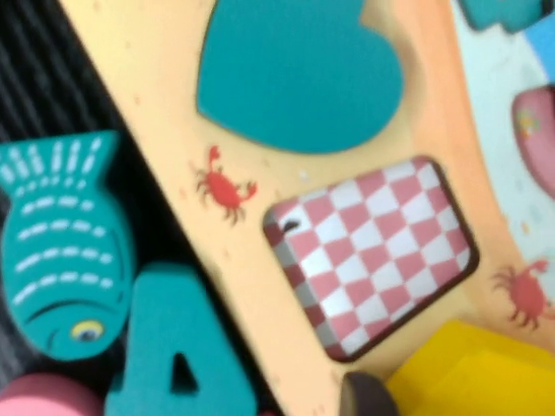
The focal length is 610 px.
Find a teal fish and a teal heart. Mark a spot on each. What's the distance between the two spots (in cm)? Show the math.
Teal fish: pixel (57, 253), depth ≈ 10.5 cm
Teal heart: pixel (297, 64), depth ≈ 10.5 cm
Offset in the image plane ≈ 5.2 cm
Depth offset = 10.5 - 10.5 = 0.0 cm
Total distance = sqrt(offset in the image plane^2 + depth offset^2) = sqrt(5.2^2 + 0.0^2) = 5.2 cm
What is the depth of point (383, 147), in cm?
11.2
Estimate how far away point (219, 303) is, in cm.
11.6
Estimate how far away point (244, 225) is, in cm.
11.3
